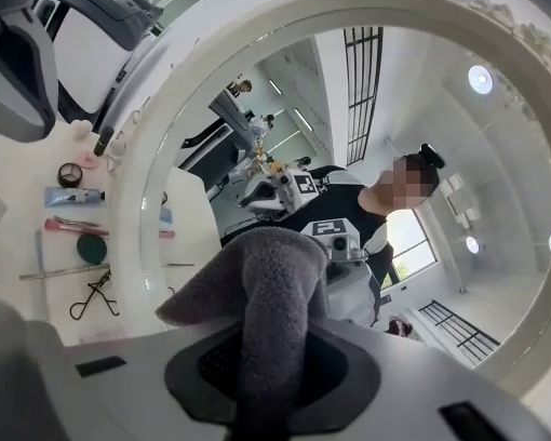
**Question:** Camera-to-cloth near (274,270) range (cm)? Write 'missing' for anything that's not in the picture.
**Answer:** about 8.5 centimetres

